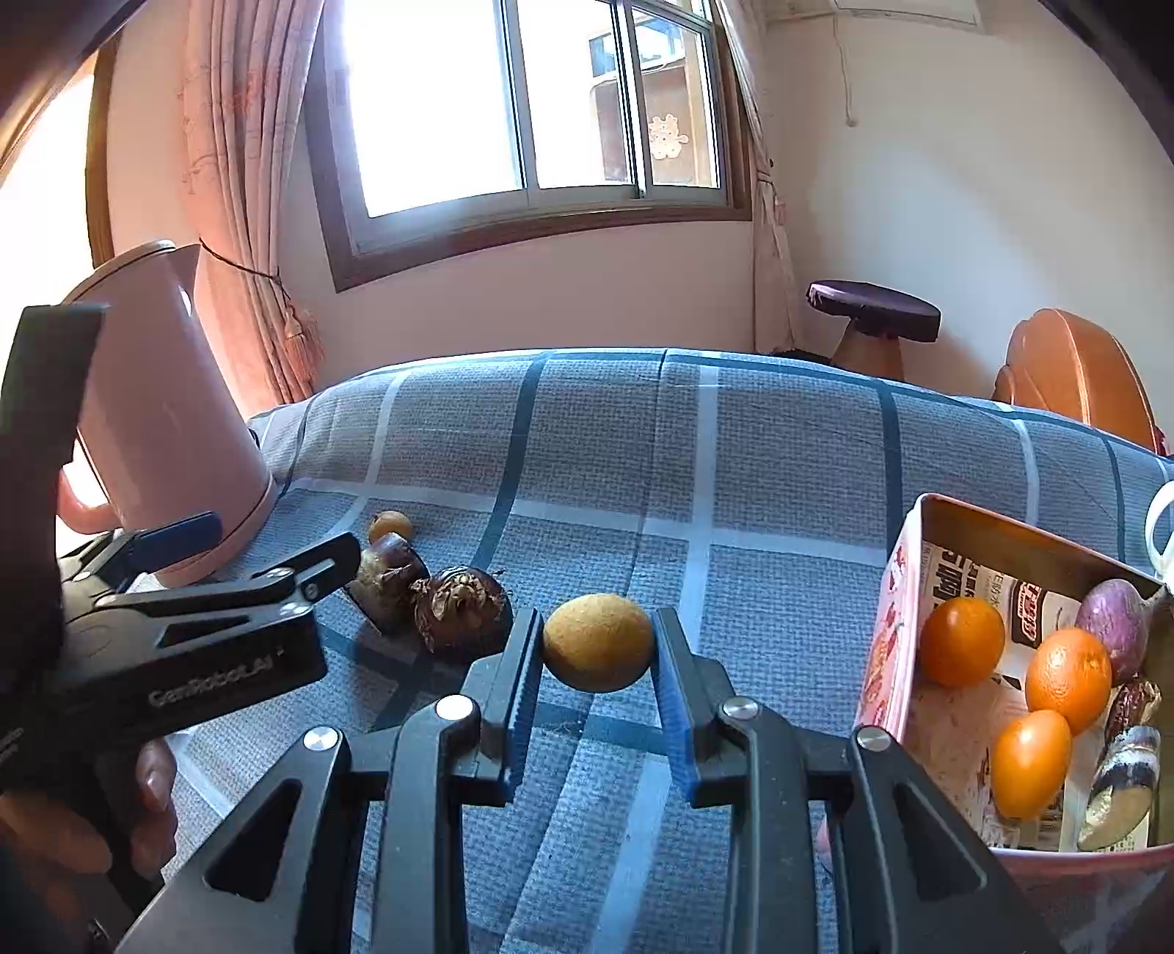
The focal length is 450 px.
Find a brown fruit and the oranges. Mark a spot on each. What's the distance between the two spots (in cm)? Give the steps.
Brown fruit: at (599, 643), depth ≈ 10.3 cm
Oranges: at (962, 641), depth ≈ 11.8 cm
Gap across the image ≈ 13.5 cm
Depth gap = 11.8 - 10.3 = 1.5 cm
Straight-line distance = √(gap across the image² + depth gap²) = √(13.5² + 1.5²) = 13.6 cm
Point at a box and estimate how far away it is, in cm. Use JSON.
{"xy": [892, 632], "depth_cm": 12.8}
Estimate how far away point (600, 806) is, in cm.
12.3
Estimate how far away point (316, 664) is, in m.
0.09
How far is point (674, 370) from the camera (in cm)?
24.3
